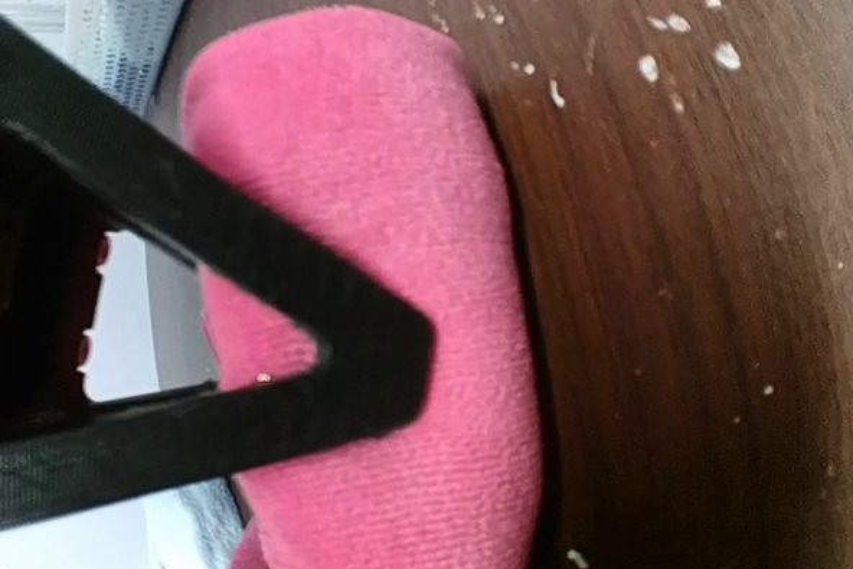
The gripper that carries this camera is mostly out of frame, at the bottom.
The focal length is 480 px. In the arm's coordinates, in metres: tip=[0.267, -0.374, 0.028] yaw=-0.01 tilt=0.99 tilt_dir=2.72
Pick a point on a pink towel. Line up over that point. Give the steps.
Pink towel: pixel (336, 114)
Going straight down, the gripper lands at: (470, 529)
Gap right in the image ≈ 0.013 m, after correcting for the viewing angle (in raw pixels, the point is left of the landing spot)
Gap up in the image ≈ 0.081 m
Image right, in the arm's axes = (cos(yaw), sin(yaw)) = (cos(-0.01), sin(-0.01)) = (1.000, -0.010)
Image up, in the arm's axes = (-sin(yaw), cos(yaw)) = (0.010, 1.000)
Move = gap right × image right + gap up × image up = 0.013 × (1.000, -0.010) + 0.081 × (0.010, 1.000) = (0.014, 0.081) m
New position = tip + move = (0.267, -0.374) + (0.014, 0.081) = (0.281, -0.293) m
Distance to move = √(0.014² + 0.081²) = 0.082 m
Lined up before moving (within 0.02 m)? 0.082 ≥ 0.02, so no
